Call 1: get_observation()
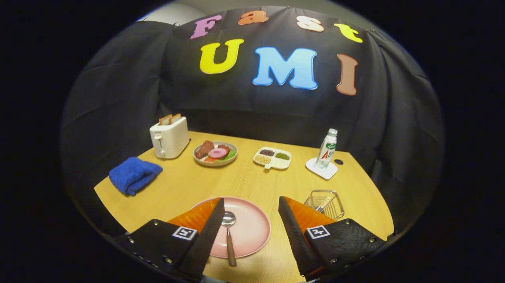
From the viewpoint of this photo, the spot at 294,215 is 9 cm away.
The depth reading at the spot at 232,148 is 60 cm.
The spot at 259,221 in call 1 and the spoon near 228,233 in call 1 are 8 cm apart.
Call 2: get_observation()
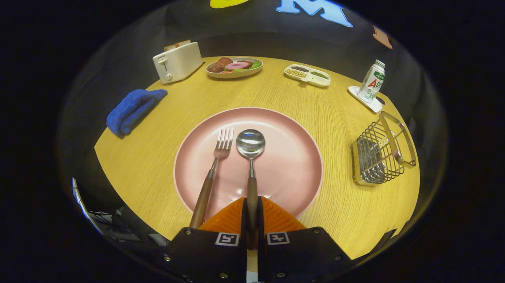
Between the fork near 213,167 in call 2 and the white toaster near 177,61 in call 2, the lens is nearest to the fork.
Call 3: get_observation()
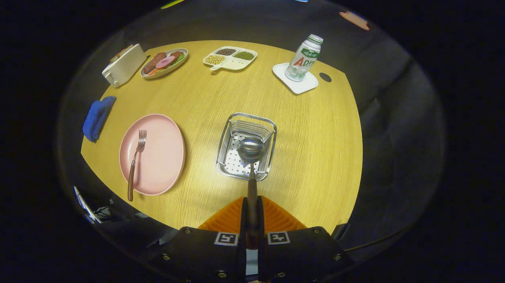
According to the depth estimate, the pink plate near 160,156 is 25 cm from the camera.
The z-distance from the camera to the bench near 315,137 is 30 cm.
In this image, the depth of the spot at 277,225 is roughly 8 cm.
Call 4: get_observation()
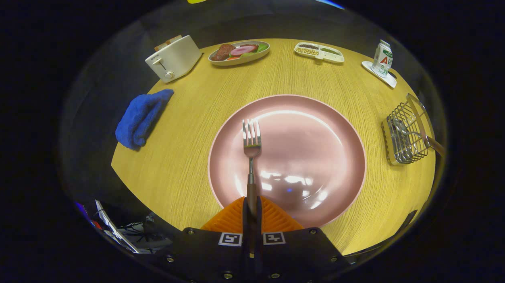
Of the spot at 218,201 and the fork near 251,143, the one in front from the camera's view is the spot at 218,201.
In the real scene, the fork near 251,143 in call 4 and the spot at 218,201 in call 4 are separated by 10 cm, point to point.
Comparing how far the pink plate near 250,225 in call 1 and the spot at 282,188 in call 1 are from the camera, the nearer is the pink plate near 250,225 in call 1.
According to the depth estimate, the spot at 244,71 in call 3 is 35 cm from the camera.
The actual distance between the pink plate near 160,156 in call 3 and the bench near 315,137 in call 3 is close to 38 cm.
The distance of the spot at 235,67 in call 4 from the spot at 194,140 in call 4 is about 25 cm.
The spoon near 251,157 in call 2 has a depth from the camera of 19 cm.
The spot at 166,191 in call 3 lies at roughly 23 cm from the camera.
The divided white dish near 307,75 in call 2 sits 36 cm from the camera.
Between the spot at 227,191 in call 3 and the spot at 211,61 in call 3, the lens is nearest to the spot at 227,191 in call 3.
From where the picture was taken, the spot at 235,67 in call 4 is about 30 cm away.
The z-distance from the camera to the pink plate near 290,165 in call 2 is 18 cm.
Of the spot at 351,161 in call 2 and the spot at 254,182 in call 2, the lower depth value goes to the spot at 254,182 in call 2.
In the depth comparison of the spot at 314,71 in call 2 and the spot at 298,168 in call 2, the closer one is the spot at 298,168 in call 2.
